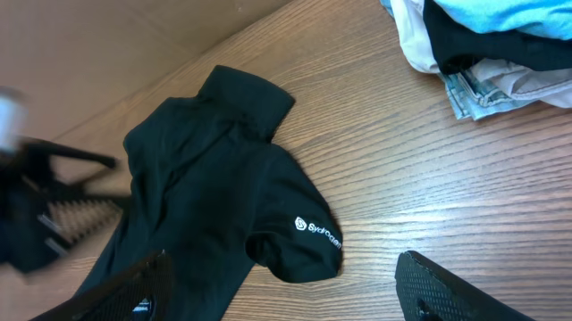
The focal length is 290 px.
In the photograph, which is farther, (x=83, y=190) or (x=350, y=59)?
(x=350, y=59)

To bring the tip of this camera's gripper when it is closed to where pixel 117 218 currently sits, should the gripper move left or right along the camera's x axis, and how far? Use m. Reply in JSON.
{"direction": "left", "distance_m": 0.141}

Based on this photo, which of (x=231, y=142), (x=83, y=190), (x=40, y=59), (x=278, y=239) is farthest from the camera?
(x=40, y=59)

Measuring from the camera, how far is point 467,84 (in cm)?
28.7

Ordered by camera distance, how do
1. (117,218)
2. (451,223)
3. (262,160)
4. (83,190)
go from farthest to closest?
(262,160) → (451,223) → (117,218) → (83,190)

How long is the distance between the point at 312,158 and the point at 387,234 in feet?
0.46

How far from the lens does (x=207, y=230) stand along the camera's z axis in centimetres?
47.6

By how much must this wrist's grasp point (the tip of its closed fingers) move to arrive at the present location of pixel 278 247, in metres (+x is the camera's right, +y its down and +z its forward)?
(-0.006, 0.084, 0.296)

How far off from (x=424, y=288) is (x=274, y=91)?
0.41m

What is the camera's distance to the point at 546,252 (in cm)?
25.8

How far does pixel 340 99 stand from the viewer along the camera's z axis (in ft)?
1.33

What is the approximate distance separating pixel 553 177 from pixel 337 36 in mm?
311

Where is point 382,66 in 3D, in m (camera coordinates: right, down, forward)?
(0.131, -0.123, 0.383)

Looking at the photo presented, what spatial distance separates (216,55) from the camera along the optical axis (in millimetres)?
573

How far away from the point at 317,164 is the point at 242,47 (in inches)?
11.16

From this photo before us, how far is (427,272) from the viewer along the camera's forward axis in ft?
0.25

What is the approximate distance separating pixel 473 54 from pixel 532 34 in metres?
0.04

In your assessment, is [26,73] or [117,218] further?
[26,73]

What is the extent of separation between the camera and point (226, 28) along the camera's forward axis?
21.41 inches

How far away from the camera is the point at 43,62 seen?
564mm

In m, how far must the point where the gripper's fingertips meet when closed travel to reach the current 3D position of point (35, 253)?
0.21

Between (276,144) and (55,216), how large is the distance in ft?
0.91

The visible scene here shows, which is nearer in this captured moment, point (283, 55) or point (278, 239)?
point (278, 239)

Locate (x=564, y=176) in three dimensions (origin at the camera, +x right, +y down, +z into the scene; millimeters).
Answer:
(257, 15, 263)

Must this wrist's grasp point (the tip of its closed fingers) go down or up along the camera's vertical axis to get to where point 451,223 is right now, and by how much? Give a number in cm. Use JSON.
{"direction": "down", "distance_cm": 3.3}

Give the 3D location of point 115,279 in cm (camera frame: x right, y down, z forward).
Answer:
(-4.1, 2.9, 6.9)

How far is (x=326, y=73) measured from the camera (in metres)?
0.43
